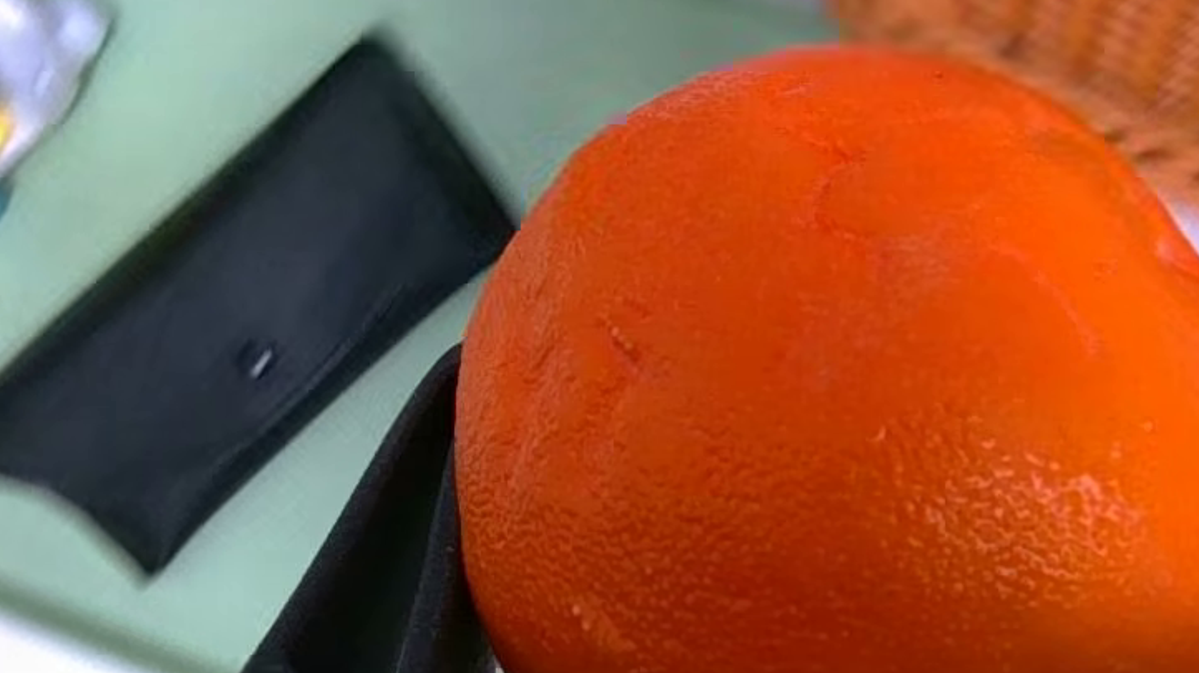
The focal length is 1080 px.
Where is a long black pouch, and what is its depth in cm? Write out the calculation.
Pixel: (345, 222)
Edge pixels: (55, 493), (449, 127)
Span in pixels = √((449 - 55)² + (493 - 127)²) = 538 px
Actual span ≈ 15.5 cm
Depth = focal length × actual span / span in pixels = 1080 × 15.5 / 538 = 31.1 cm
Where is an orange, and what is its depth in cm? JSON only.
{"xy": [876, 513], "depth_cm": 7.2}
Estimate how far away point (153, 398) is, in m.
0.304
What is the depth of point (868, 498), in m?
0.072
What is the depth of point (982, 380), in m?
0.073
